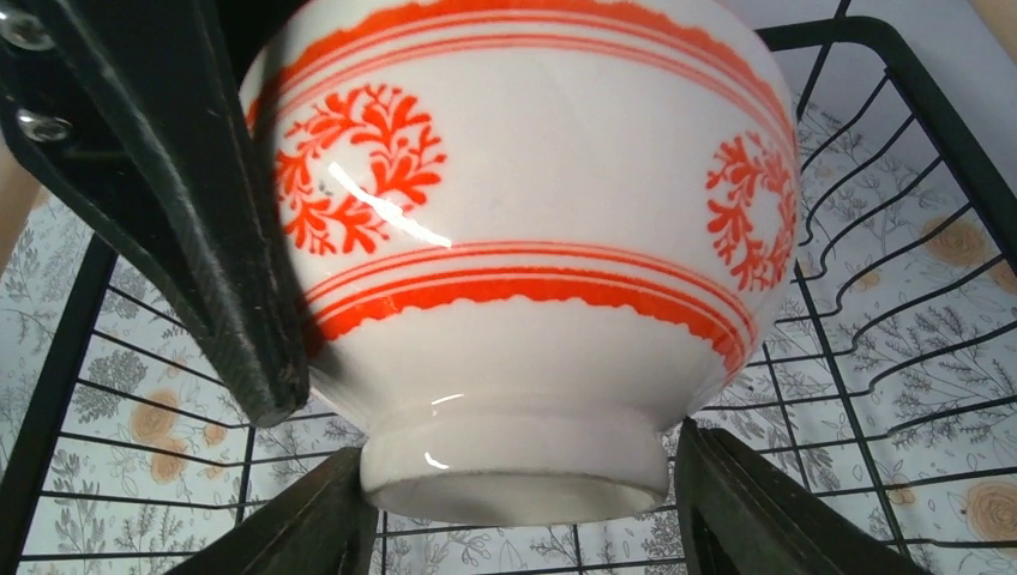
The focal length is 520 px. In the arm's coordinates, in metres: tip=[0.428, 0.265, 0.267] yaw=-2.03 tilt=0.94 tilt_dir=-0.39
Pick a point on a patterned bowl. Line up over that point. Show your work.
Patterned bowl: pixel (529, 240)
Spot straight below the gripper: (521, 474)
Error right in the image ≈ 0.006 m
Error up in the image ≈ 0.021 m
Image right, in the arm's axes = (cos(yaw), sin(yaw)) = (cos(-2.03), sin(-2.03)) = (-0.443, -0.896)
Image up, in the arm's axes = (-sin(yaw), cos(yaw)) = (0.896, -0.443)
Move = error right · image right + error up · image up = 0.006 · (-0.443, -0.896) + 0.021 · (0.896, -0.443) = (0.016, -0.015) m
New position = tip + move = (0.428, 0.265) + (0.016, -0.015) = (0.444, 0.250) m
Length of the move = √(0.016² + (-0.015)²) = 0.022 m
Already lined up (within 0.02 m)? 0.022 ≥ 0.02, so no
